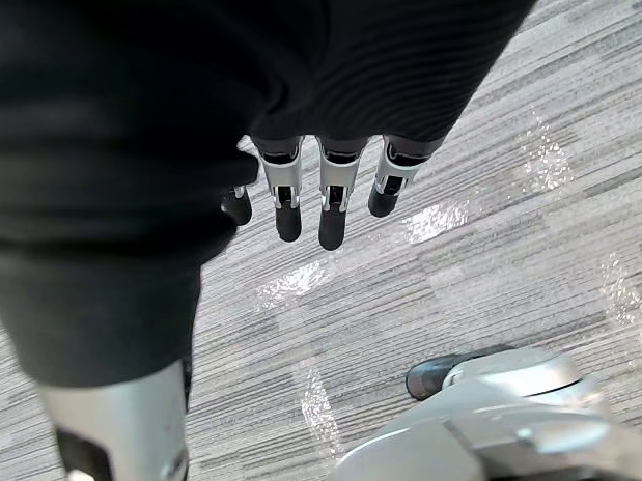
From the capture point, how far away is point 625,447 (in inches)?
7.04

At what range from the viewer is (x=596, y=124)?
0.52 metres

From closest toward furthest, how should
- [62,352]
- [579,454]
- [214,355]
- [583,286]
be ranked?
[62,352]
[579,454]
[583,286]
[214,355]

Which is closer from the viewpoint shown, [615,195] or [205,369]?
[615,195]

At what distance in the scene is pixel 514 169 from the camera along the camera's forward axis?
0.54 m

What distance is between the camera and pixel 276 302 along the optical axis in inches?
23.92

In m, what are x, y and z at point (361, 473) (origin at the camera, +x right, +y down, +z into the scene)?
(0.018, 0.105, 0.136)

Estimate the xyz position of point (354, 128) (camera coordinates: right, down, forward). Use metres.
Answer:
(0.008, -0.029, 0.081)

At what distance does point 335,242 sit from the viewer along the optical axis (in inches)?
7.55

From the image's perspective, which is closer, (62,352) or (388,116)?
(62,352)

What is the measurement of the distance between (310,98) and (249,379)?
620 mm

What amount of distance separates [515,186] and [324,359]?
0.44 meters

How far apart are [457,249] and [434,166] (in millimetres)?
158

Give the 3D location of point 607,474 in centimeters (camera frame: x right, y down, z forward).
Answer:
(15.0, 12.2, 15.7)

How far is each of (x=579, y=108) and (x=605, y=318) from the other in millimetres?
341

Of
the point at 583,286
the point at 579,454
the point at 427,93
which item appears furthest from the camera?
the point at 583,286

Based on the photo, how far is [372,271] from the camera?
1.861 ft

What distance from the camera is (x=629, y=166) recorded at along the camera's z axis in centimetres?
49.5

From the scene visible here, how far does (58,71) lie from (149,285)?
29 millimetres

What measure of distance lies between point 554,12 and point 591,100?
18.5cm

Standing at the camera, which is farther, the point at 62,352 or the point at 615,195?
the point at 615,195

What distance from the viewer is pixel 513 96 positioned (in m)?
0.57

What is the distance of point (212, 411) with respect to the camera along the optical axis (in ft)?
1.98
